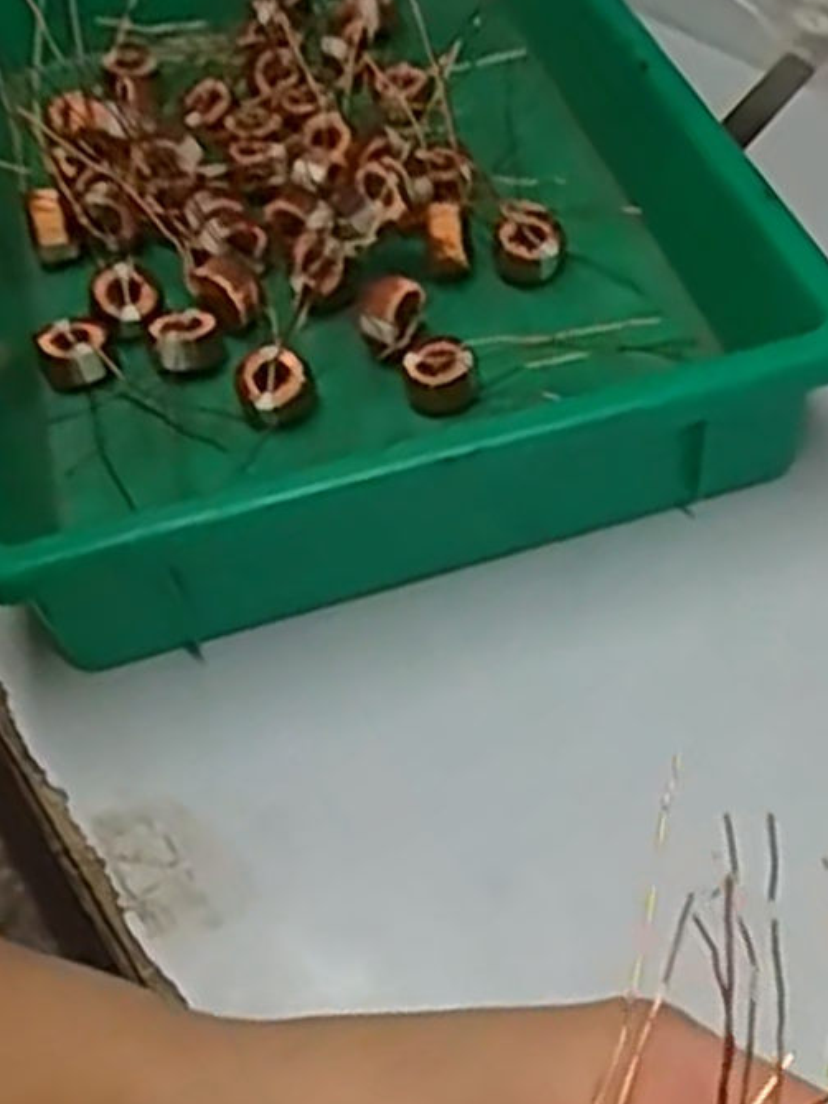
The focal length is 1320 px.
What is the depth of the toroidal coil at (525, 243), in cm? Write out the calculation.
Edge pixels: (529, 200), (529, 288)
Actual span ≈ 3.1 cm
Apparent span = 288 - 200 = 88 px
Distance = focal length × actual span / apparent span = 1320 × 3.1 / 88 = 46.5 cm
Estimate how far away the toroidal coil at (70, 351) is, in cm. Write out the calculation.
Edge pixels: (64, 318), (81, 392)
Actual span ≈ 2.5 cm
Apparent span = √((81 - 64)² + (392 - 318)²) = 76 px
Distance = focal length × actual span / apparent span = 1320 × 2.5 / 76 = 43.4 cm
